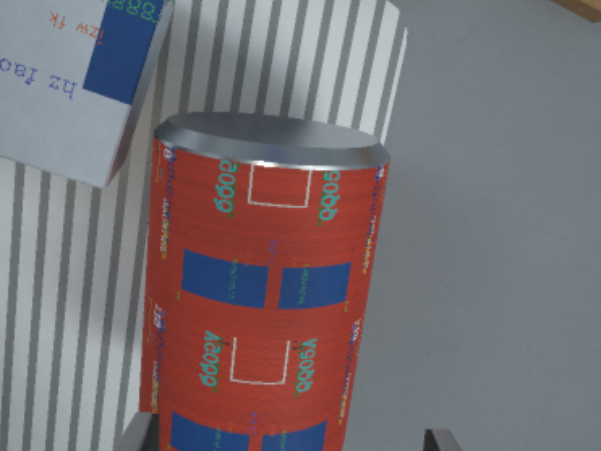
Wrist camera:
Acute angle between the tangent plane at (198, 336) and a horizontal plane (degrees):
32
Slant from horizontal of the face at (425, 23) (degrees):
0
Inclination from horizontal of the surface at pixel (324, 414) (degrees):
35
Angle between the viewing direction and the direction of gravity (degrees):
21
